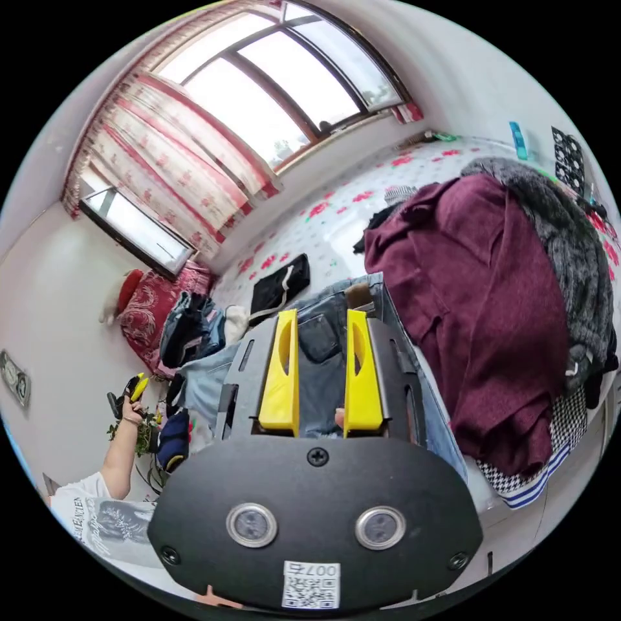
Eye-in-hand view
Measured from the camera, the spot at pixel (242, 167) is 1.447 m away.
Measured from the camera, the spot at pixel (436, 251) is 0.490 m away.
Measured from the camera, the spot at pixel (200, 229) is 1.915 m away.
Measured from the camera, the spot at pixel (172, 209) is 1.600 m away.
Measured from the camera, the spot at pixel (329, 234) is 1.149 m away.
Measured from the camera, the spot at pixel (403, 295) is 0.551 m away.
